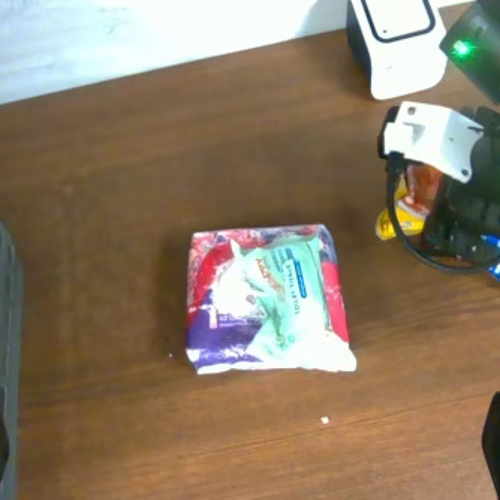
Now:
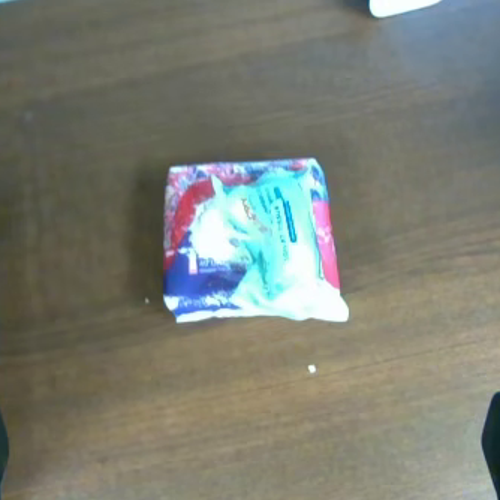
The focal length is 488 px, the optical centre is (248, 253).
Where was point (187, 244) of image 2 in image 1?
[208, 301]
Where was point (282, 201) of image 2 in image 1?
[293, 261]
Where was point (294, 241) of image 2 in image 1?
[304, 297]
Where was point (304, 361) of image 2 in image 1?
[317, 413]
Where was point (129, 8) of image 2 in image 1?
[159, 96]
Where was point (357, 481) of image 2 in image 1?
out of view
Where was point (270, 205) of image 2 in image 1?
[282, 265]
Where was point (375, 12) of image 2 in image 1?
[376, 96]
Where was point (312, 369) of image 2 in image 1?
[325, 420]
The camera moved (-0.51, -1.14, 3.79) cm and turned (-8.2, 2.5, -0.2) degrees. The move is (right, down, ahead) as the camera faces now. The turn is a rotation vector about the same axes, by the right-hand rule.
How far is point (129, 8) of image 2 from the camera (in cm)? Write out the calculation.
Same point in image 1: (159, 96)
Lens distortion: small
With the camera's turn undone = (159, 96) rotated by (8.2, -2.5, 0.2) degrees = (131, 12)
Disparity in y = 12 - 8 = 4 px, too small to triangulate
Estimated depth ≈ 53.9 cm
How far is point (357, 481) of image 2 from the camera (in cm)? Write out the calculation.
Same point in image 1: out of view, so can't triangulate
Estimated depth ≈ 36.3 cm
